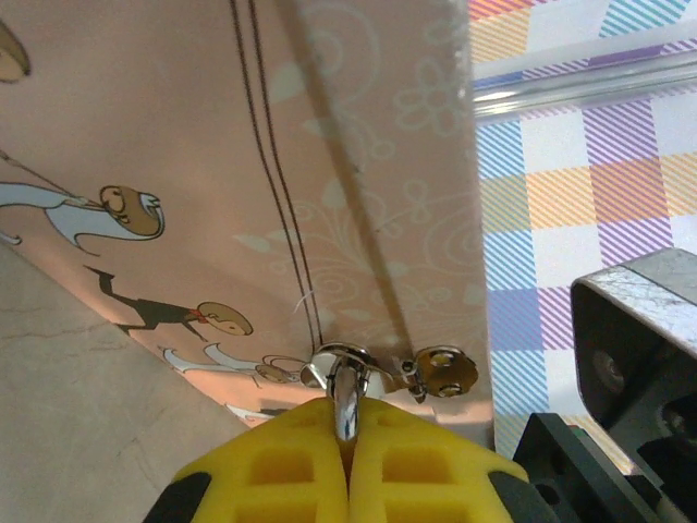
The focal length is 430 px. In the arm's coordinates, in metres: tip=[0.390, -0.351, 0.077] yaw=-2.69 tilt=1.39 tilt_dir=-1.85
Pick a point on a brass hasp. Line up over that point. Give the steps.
Brass hasp: at (441, 371)
Going straight down, the gripper lands at: (138, 425)
Error right in the picture ≈ -0.006 m (measured parallel to the ground, though from here the point appears right of the landing spot)
Error up in the picture ≈ 0.010 m
Picture right, in the arm's axes = (cos(yaw), sin(yaw)) = (cos(-2.69), sin(-2.69)) = (-0.900, -0.436)
Picture up, in the arm's axes = (-sin(yaw), cos(yaw)) = (0.436, -0.900)
Move = error right × picture right + error up × picture up = -0.006 × (-0.900, -0.436) + 0.010 × (0.436, -0.900) = (0.010, -0.006) m
Goal = tip + move = (0.390, -0.351) + (0.010, -0.006) = (0.400, -0.357) m
Length of the move = √(0.010² + (-0.006)²) = 0.012 m
Lined up before the move (within 0.02 m)? 0.012 < 0.02, so yes
